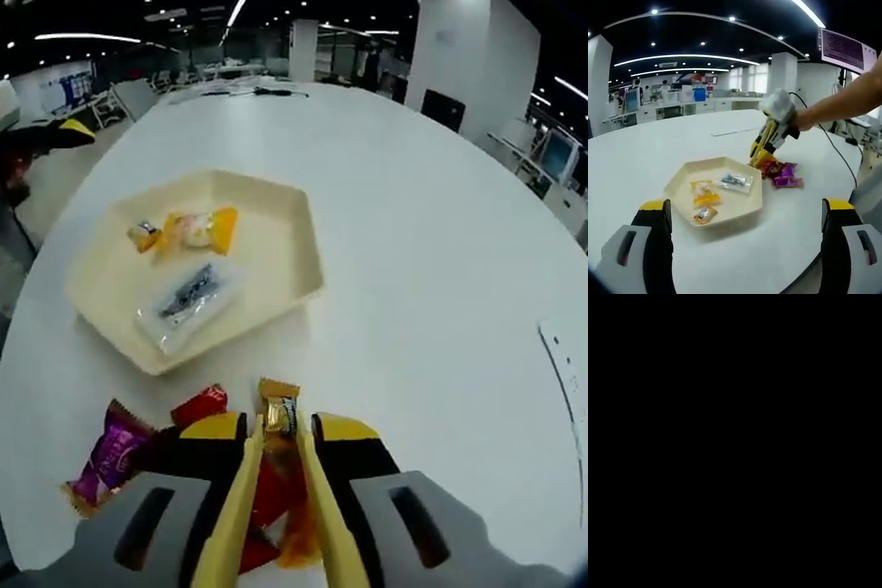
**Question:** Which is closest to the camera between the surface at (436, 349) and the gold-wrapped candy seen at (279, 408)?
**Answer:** The gold-wrapped candy seen at (279, 408) is nearer.

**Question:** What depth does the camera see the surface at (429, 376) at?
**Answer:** Approximately 16.2 cm.

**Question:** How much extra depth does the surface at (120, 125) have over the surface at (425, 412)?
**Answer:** My estimate is 329.0 cm.

